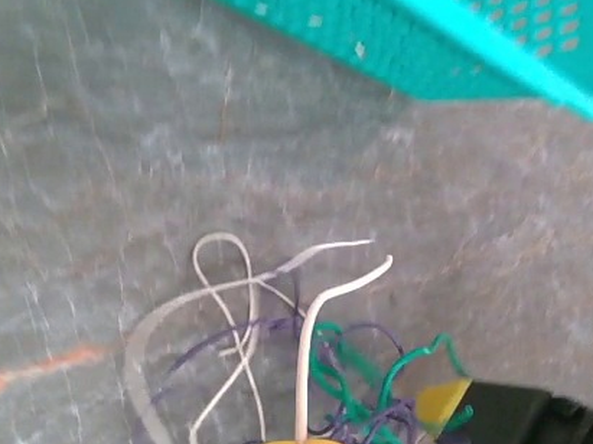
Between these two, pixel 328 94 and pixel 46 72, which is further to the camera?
pixel 328 94

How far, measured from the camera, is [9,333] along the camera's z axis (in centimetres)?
19.7

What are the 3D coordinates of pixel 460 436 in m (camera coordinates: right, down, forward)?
(0.077, 0.101, 0.259)

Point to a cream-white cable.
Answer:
[302, 376]

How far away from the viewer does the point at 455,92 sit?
0.32 m

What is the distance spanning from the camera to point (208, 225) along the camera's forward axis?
256mm

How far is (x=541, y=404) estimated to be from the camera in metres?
0.25

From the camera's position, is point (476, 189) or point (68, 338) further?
point (476, 189)

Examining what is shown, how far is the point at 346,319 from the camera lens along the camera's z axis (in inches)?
11.98

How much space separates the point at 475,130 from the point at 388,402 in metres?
0.21

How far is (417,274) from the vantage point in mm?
349

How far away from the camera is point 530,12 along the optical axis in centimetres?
34.3

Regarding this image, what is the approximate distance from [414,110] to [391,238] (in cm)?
8.9

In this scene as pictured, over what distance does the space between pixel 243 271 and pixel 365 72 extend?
14.1 cm

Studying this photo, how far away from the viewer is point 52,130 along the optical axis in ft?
0.71

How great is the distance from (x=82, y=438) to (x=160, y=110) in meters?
0.14

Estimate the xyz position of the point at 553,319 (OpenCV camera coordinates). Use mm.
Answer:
(209, 79, 456)

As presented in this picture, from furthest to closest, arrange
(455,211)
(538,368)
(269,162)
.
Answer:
(538,368)
(455,211)
(269,162)
